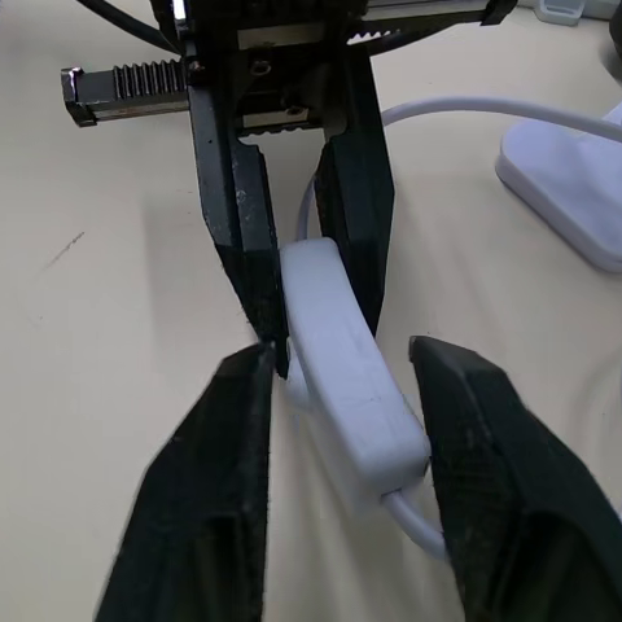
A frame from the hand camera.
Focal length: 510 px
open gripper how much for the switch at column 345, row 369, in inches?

0.8 inches

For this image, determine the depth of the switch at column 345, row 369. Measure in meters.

0.093 meters

